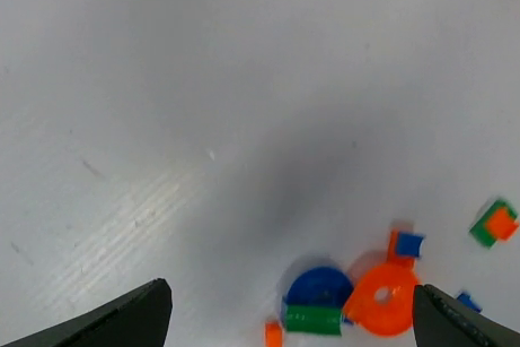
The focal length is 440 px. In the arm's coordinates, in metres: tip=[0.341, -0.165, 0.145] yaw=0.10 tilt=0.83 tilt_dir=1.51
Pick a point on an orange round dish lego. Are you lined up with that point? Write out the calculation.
Orange round dish lego: at (378, 304)
Spot straight below the gripper: (264, 252)
Gap right in the picture ≈ 0.073 m
Gap up in the picture ≈ -0.033 m
Picture right, in the arm's axes = (cos(yaw), sin(yaw)) = (cos(0.10), sin(0.10)) = (0.995, 0.100)
Picture up, in the arm's axes = (-sin(yaw), cos(yaw)) = (-0.100, 0.995)
Move = gap right * picture right + gap up * picture up = 0.073 * (0.995, 0.100) + (-0.033) * (-0.100, 0.995) = (0.076, -0.026) m
Target = tip + move = (0.341, -0.165) + (0.076, -0.026) = (0.417, -0.191) m
Length of the move = sqrt(0.076^2 + (-0.026)^2) = 0.080 m
Lined up (within 0.02 m)? 0.080 >= 0.02, so no
